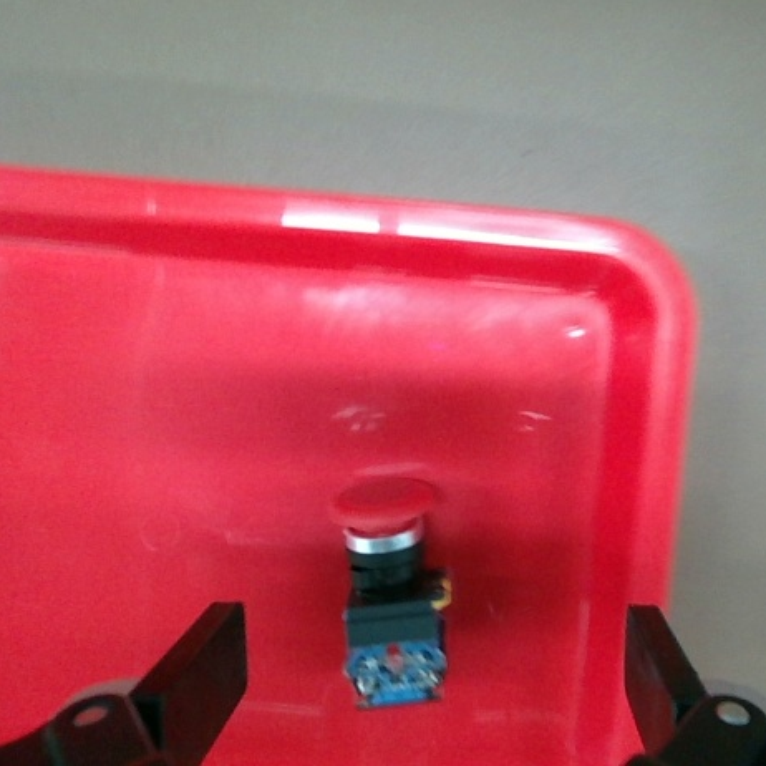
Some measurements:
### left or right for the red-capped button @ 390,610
Left.

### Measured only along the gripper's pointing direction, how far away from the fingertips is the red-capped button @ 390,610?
Roughly 6.0cm.

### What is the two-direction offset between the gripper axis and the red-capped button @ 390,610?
Left 2.1cm / down 2.7cm.

